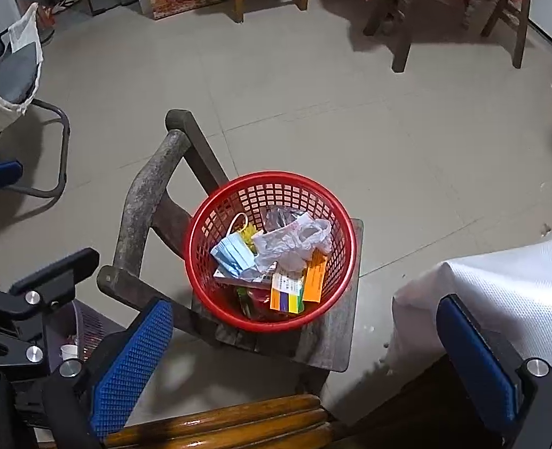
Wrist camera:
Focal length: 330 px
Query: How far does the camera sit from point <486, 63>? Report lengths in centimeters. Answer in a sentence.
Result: From the lens, point <486, 63> is about 123.0cm away.
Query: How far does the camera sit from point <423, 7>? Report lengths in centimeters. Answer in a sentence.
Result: From the lens, point <423, 7> is about 145.8cm away.
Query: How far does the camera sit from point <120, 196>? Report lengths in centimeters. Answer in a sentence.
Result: From the lens, point <120, 196> is about 96.0cm away.
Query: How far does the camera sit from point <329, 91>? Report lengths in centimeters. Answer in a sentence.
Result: From the lens, point <329, 91> is about 112.0cm away.
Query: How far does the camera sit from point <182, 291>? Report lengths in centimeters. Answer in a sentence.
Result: From the lens, point <182, 291> is about 82.6cm away.
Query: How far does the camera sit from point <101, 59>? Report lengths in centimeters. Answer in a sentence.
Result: From the lens, point <101, 59> is about 132.7cm away.
